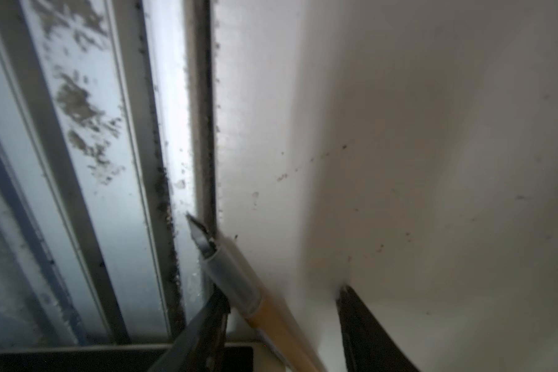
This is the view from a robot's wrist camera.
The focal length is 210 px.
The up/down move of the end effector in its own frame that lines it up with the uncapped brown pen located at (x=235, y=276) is 2 centimetres up.
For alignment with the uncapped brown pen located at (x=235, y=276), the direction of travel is left.
